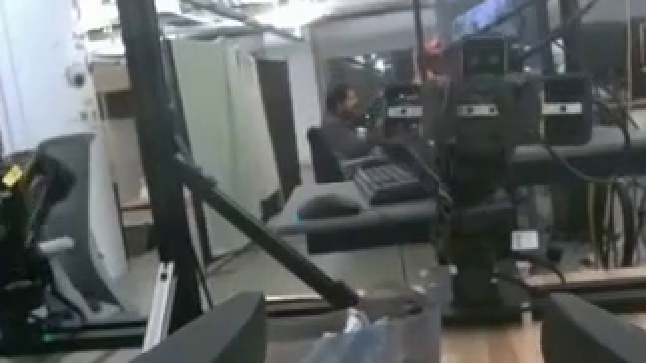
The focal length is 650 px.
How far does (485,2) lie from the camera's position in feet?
4.01

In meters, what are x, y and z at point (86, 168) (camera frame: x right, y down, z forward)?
(-0.811, -0.042, 2.257)

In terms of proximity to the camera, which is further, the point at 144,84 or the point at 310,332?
the point at 144,84

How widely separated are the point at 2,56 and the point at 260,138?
1849 mm

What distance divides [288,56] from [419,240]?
385.5 cm

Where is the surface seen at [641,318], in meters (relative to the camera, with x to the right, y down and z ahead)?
(0.353, 0.152, 0.700)

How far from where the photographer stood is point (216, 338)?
3.37 inches

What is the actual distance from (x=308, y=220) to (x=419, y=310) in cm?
57.6

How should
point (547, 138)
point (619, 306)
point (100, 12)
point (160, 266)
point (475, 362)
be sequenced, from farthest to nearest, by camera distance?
point (100, 12) > point (160, 266) > point (619, 306) > point (475, 362) > point (547, 138)

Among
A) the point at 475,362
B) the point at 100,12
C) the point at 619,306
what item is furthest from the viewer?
the point at 100,12

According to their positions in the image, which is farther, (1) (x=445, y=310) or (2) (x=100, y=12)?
(2) (x=100, y=12)

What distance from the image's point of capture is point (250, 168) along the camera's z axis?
16.035ft

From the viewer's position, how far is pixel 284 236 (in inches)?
46.52

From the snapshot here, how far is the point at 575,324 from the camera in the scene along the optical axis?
9.1cm

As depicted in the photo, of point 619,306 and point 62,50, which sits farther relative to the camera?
point 62,50

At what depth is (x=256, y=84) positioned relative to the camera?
488.8 cm

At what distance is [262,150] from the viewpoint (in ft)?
16.23

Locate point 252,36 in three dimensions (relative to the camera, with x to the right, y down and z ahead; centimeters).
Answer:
(-51.9, -106.3, 485.7)

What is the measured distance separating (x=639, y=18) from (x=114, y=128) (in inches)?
152.47

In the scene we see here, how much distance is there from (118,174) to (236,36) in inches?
52.14

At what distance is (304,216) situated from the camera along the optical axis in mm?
1207

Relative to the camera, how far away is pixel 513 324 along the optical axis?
0.73m

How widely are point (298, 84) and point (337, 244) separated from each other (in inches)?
150.39
